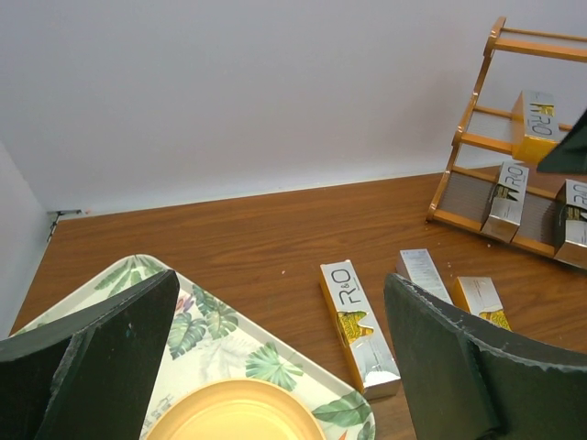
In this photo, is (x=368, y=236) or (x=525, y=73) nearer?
(x=368, y=236)

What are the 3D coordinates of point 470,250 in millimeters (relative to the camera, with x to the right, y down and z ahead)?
(291, 47, 606)

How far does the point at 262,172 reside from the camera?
2.404 ft

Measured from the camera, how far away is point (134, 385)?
0.11m

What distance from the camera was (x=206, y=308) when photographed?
509mm

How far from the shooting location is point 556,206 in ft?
2.12

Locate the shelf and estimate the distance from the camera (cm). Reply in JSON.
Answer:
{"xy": [468, 137], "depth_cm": 57.2}

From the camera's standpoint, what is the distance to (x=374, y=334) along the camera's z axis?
443 mm

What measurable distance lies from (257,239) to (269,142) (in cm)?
19.7

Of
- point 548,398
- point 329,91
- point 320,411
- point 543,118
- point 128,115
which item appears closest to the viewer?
point 548,398

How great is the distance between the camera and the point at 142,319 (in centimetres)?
11.4

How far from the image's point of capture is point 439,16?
0.60 m

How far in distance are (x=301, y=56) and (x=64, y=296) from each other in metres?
0.53

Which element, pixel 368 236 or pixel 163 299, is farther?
pixel 368 236

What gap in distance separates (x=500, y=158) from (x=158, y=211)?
29.75 inches

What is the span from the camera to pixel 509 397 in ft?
0.20

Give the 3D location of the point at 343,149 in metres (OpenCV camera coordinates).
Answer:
(0.091, -0.151, 0.738)
